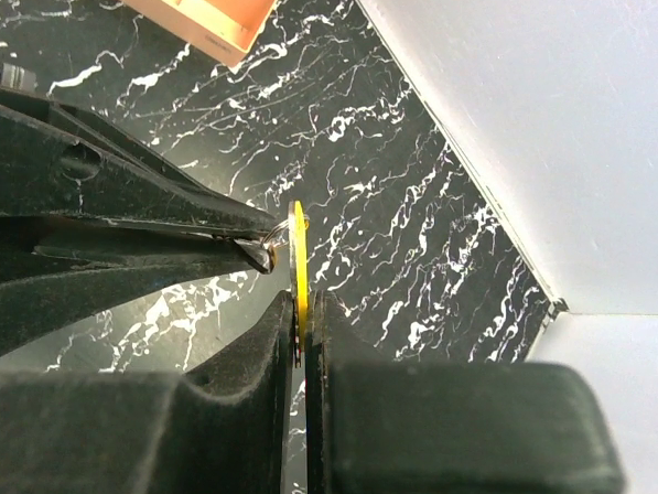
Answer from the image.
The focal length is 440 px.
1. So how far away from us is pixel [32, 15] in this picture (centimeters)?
41.7 cm
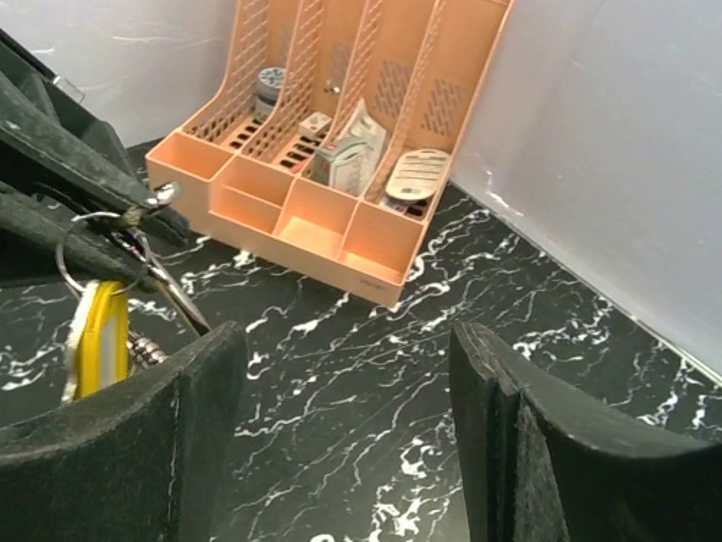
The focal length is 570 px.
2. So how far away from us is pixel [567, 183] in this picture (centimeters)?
76.9 cm
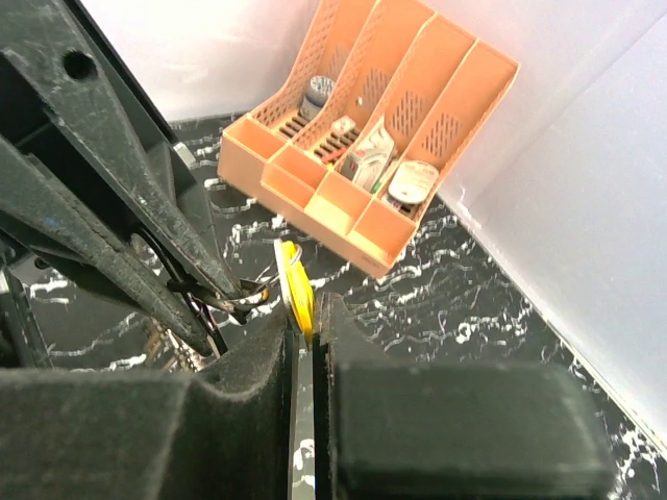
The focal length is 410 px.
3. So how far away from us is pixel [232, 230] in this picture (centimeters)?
62.6 cm
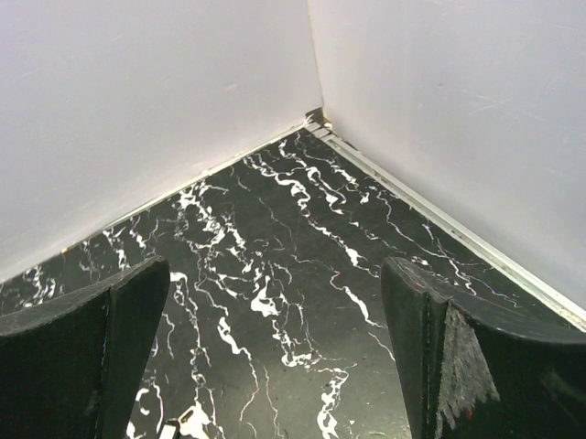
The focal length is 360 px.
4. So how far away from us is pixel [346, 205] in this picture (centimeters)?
50.9 cm
